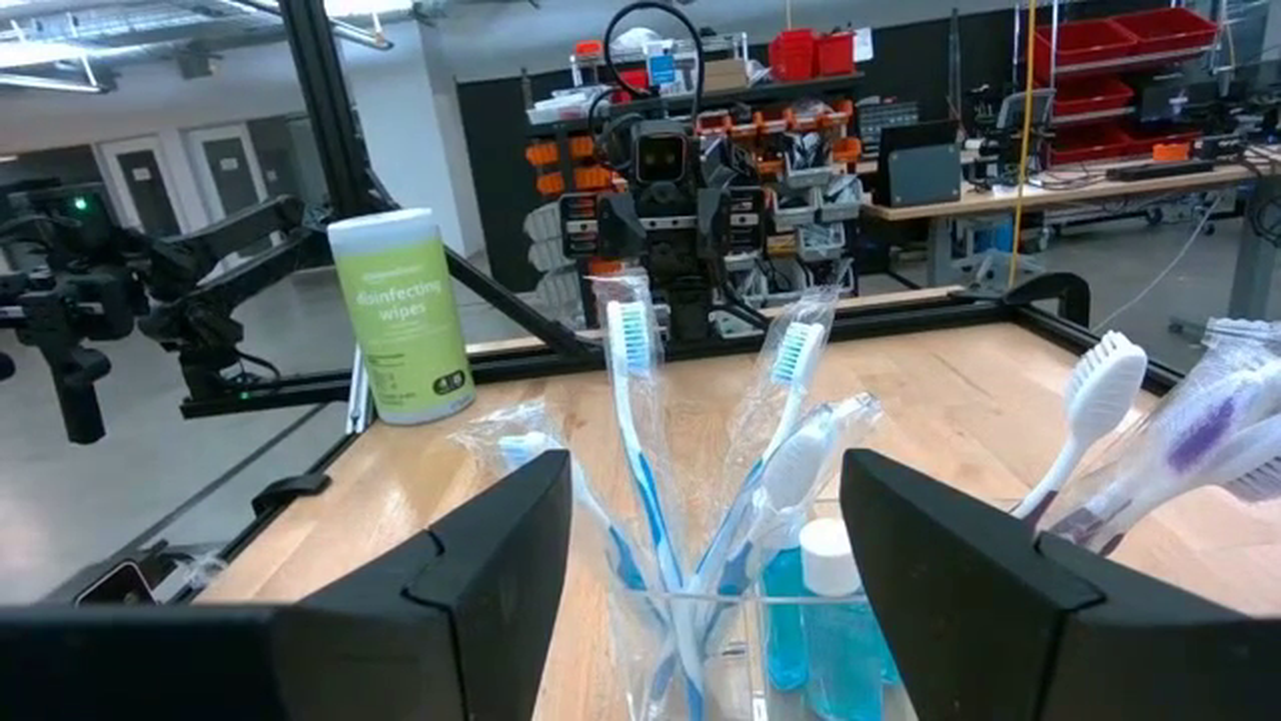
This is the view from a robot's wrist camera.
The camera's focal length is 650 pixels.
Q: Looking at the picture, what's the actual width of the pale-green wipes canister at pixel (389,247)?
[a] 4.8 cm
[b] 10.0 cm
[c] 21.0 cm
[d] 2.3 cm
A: b
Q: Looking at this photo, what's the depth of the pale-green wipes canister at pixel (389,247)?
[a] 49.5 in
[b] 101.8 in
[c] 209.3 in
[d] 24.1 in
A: d
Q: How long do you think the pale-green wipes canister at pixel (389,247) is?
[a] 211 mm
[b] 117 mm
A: a
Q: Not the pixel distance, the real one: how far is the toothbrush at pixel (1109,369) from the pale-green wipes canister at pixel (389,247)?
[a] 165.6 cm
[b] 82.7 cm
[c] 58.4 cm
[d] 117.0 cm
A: c
